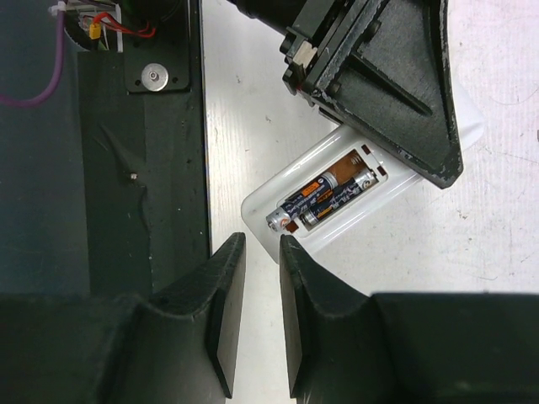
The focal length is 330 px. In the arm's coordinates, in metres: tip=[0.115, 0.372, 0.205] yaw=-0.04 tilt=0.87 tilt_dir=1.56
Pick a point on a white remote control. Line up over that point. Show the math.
White remote control: at (278, 198)
Spot straight below the gripper: (264, 234)
Error right in the image ≈ 0.007 m
Error up in the image ≈ 0.020 m
Image right, in the arm's axes = (cos(yaw), sin(yaw)) = (cos(-0.04), sin(-0.04)) = (0.999, -0.040)
Image up, in the arm's axes = (-sin(yaw), cos(yaw)) = (0.040, 0.999)
Move = error right × image right + error up × image up = 0.007 × (0.999, -0.040) + 0.020 × (0.040, 0.999) = (0.008, 0.020) m
New position = tip + move = (0.115, 0.372) + (0.008, 0.020) = (0.123, 0.392) m
Distance to move = √(0.008² + 0.020²) = 0.022 m
Already lined up (within 0.02 m)? 0.022 ≥ 0.02, so no
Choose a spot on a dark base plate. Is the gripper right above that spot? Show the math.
Dark base plate: at (126, 167)
Spot straight below the gripper: (264, 234)
Error right in the image ≈ -0.155 m
Error up in the image ≈ 0.054 m
Image right, in the arm's axes = (cos(yaw), sin(yaw)) = (cos(-0.04), sin(-0.04)) = (0.999, -0.040)
Image up, in the arm's axes = (-sin(yaw), cos(yaw)) = (0.040, 0.999)
Move = error right × image right + error up × image up = -0.155 × (0.999, -0.040) + 0.054 × (0.040, 0.999) = (-0.153, 0.060) m
New position = tip + move = (0.115, 0.372) + (-0.153, 0.060) = (-0.038, 0.432) m
Distance to move = √((-0.153)² + 0.060²) = 0.164 m
Lined up (within 0.02 m)? 0.164 ≥ 0.02, so no
